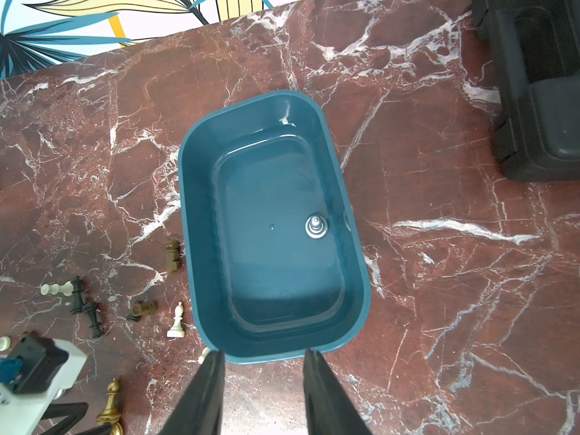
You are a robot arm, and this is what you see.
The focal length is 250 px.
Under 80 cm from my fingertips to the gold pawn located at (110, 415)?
Yes.
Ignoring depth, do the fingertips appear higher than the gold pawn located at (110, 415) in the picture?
Yes.
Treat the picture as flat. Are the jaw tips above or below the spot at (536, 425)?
Above.
